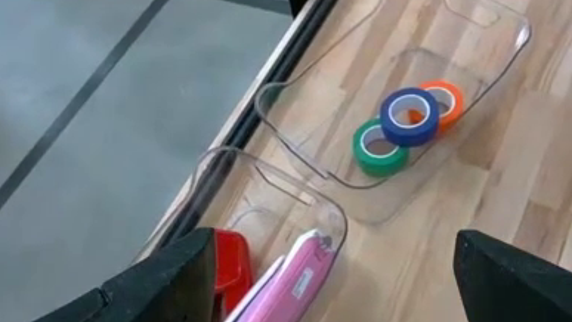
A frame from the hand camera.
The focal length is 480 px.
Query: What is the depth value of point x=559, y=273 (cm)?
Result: Along the camera's viewing axis, point x=559, y=273 is 8.0 centimetres out.
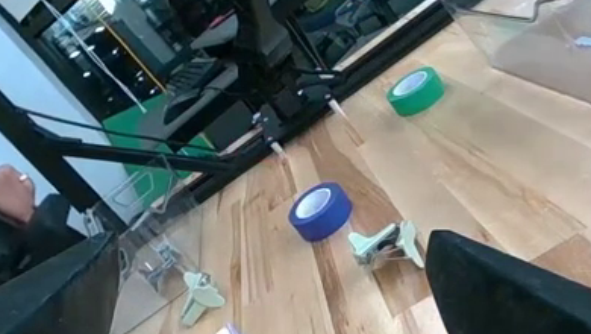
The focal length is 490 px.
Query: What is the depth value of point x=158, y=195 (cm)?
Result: Along the camera's viewing axis, point x=158, y=195 is 80.6 centimetres out.
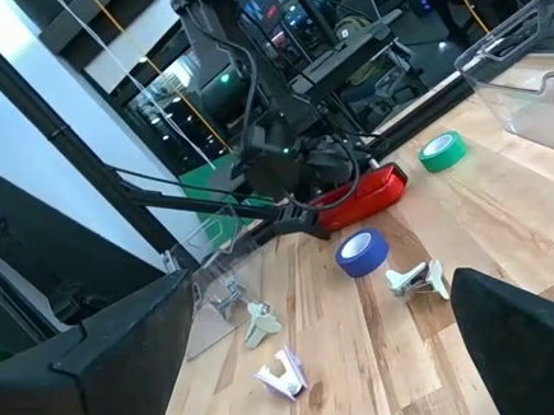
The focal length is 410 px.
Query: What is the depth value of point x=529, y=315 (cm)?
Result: Along the camera's viewing axis, point x=529, y=315 is 7.7 centimetres out.
